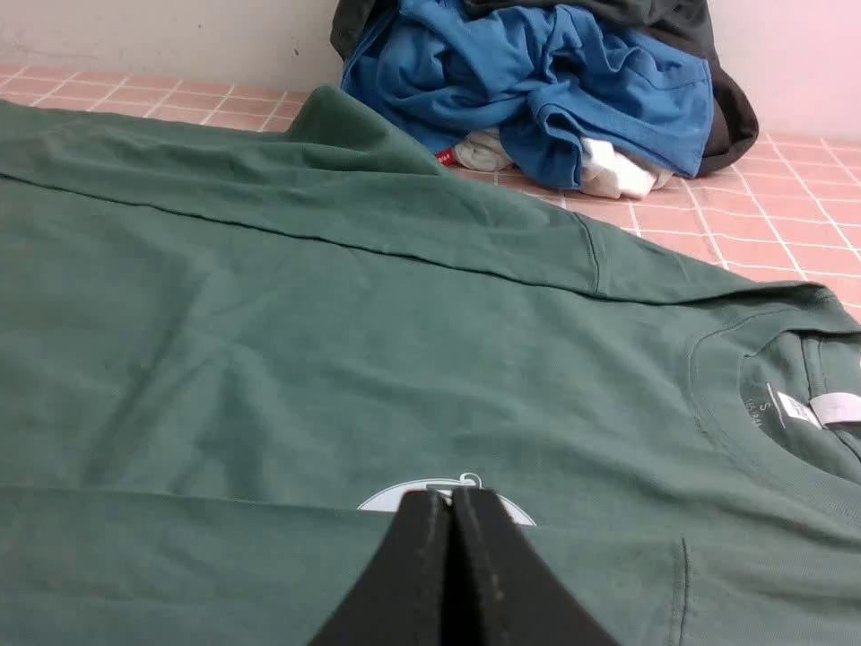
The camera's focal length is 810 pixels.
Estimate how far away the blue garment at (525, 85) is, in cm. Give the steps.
Actual span ≈ 26.0 cm
Edge pixels: (363, 38), (706, 139)
Span in the image = √((706 − 363)² + (139 − 38)²) = 358 px
Depth = focal length × actual span / span in the image = 810 × 26.0 / 358 = 58.8 cm
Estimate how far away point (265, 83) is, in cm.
76.1
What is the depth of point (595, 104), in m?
0.576
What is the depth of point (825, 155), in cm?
69.4
